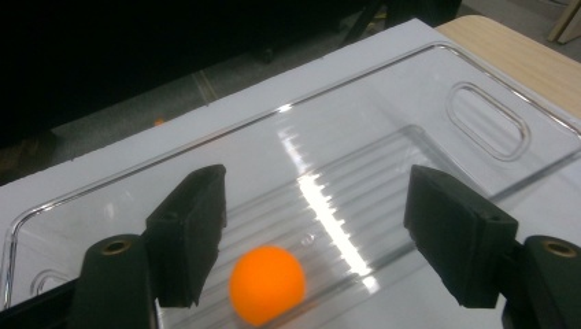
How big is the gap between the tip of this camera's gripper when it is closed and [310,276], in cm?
9.2

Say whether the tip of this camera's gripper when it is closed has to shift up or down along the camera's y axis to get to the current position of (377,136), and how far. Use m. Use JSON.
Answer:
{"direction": "up", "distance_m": 0.028}

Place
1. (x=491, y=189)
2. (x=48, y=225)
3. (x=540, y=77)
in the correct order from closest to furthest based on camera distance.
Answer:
(x=48, y=225)
(x=491, y=189)
(x=540, y=77)

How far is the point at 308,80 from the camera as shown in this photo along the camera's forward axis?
289 mm

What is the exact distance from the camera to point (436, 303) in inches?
6.60

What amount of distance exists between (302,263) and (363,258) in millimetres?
38

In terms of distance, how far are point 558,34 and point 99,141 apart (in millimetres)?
1957

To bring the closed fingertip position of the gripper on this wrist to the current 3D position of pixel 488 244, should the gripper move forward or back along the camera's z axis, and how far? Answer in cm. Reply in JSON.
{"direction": "back", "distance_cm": 4.6}

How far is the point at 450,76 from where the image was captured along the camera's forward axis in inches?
7.49

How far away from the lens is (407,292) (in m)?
0.172

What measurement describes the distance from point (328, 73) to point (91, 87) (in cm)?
98.8

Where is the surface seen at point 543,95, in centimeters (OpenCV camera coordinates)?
(23.5, -6.4, 27.4)

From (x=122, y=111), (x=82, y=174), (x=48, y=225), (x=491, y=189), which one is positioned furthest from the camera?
(x=122, y=111)

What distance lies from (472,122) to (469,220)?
0.207 meters

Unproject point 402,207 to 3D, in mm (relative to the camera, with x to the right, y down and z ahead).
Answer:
(76, 29, 201)

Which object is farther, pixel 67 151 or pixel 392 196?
pixel 67 151

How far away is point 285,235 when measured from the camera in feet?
0.647

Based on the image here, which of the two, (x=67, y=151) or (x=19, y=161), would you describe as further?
(x=67, y=151)

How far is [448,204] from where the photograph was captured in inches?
3.06

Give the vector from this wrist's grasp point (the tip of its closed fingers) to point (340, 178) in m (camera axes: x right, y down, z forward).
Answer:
(0.028, 0.004, 0.105)

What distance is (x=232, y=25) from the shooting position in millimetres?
1066

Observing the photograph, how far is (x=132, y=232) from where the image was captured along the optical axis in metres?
0.183

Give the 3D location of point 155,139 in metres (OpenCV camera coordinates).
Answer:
(-0.119, -0.022, 0.262)

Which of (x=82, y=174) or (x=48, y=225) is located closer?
(x=48, y=225)

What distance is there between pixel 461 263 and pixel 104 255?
8.1 cm

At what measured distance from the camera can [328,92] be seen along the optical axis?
0.562ft

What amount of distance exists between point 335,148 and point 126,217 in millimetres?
145
